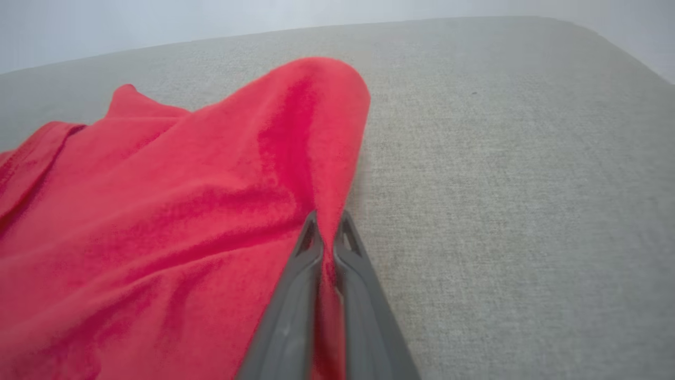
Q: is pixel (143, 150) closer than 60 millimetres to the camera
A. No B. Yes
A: A. No
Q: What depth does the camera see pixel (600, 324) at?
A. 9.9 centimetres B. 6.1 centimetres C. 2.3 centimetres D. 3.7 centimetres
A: A. 9.9 centimetres
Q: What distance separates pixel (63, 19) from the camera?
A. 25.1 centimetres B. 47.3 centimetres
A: B. 47.3 centimetres
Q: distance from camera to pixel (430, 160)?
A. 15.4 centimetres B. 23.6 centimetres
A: A. 15.4 centimetres
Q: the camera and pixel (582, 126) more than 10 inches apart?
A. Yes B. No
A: B. No
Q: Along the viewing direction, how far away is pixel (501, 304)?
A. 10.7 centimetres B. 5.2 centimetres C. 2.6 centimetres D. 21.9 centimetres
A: A. 10.7 centimetres
